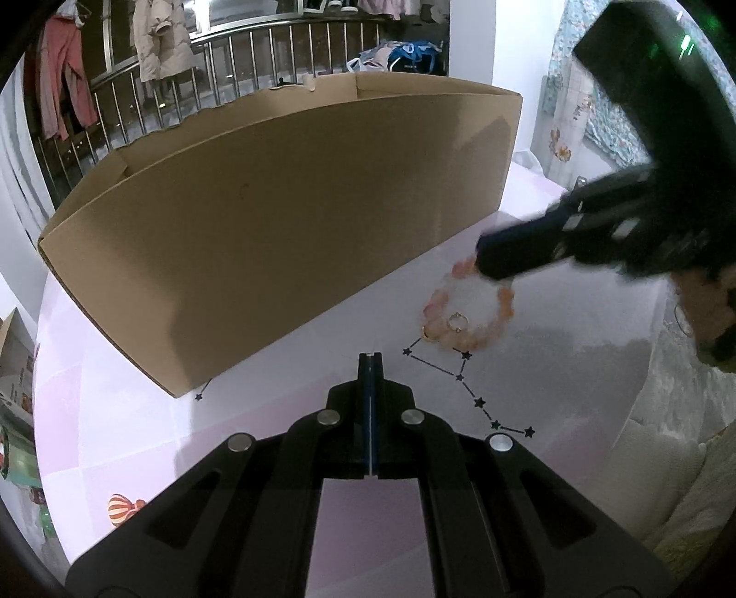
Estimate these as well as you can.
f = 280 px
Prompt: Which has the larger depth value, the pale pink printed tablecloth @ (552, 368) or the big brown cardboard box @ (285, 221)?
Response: The pale pink printed tablecloth

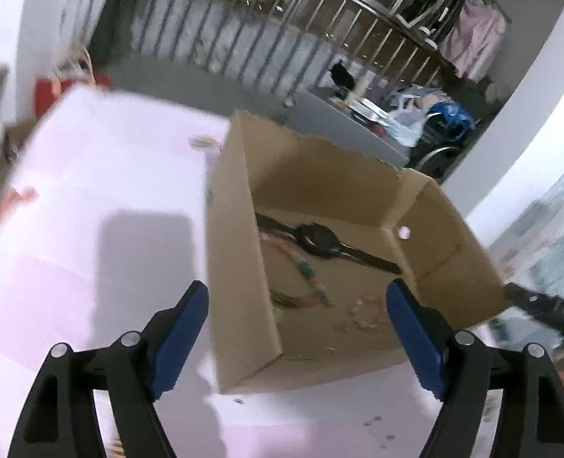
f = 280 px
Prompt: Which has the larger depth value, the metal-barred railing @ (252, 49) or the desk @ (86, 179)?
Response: The metal-barred railing

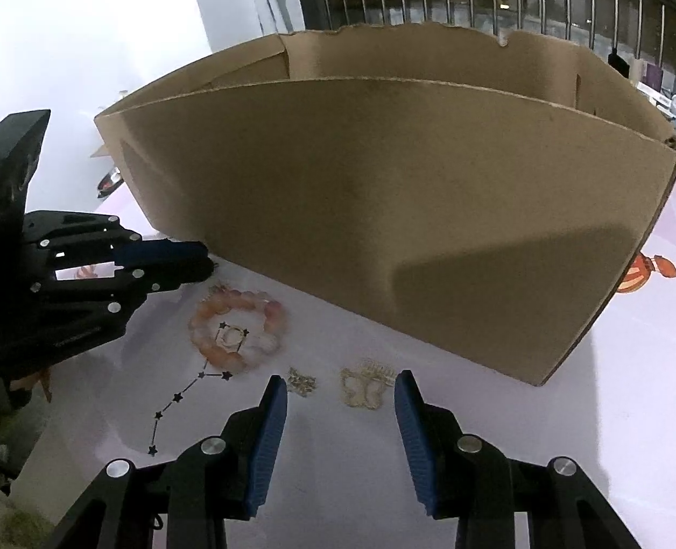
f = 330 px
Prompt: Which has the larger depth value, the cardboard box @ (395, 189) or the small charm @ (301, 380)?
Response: The small charm

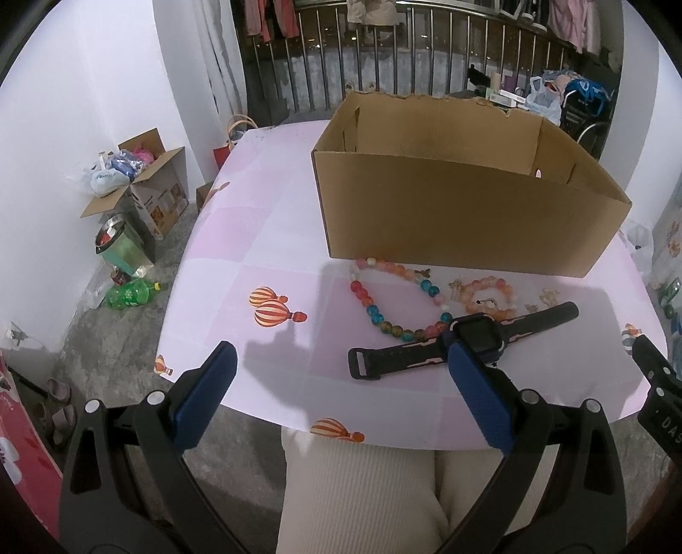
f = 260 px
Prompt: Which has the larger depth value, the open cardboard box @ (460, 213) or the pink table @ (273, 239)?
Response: The pink table

